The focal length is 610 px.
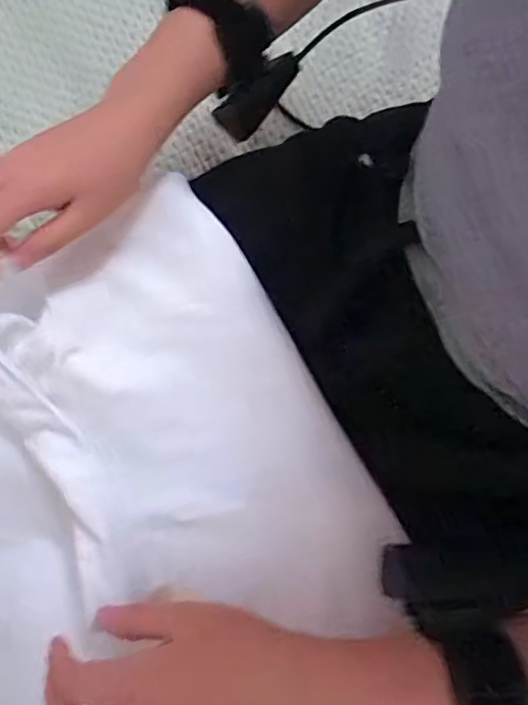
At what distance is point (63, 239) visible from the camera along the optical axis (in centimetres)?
36.8

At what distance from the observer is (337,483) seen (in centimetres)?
41.9

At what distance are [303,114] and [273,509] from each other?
39.0 cm

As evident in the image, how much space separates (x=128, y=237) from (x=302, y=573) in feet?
0.823

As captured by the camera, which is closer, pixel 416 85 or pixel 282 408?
pixel 282 408

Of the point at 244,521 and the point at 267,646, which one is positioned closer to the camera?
the point at 267,646

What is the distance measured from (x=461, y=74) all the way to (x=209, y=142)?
0.343m

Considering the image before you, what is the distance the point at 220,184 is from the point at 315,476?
0.246m

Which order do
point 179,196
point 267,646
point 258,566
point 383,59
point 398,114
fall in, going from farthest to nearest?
point 383,59 > point 398,114 > point 179,196 > point 258,566 > point 267,646

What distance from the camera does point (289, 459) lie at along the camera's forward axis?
0.428 m

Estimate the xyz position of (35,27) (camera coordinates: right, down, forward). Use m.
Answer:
(-0.225, -0.320, 0.542)

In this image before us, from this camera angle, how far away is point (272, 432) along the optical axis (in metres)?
0.433

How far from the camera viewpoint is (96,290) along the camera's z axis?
16.50 inches

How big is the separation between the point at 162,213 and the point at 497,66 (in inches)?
9.84

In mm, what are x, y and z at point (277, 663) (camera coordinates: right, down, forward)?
(3, 161, 338)

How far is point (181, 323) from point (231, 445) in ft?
0.307

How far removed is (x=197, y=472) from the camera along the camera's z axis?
0.421 meters

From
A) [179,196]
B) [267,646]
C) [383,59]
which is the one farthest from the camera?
[383,59]

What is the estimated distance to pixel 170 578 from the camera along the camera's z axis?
39.2 cm

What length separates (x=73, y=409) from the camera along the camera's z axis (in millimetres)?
405

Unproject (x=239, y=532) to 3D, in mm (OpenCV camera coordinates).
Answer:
(-19, 116, 409)

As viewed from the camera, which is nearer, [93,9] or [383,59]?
[93,9]

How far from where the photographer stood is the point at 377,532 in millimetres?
399
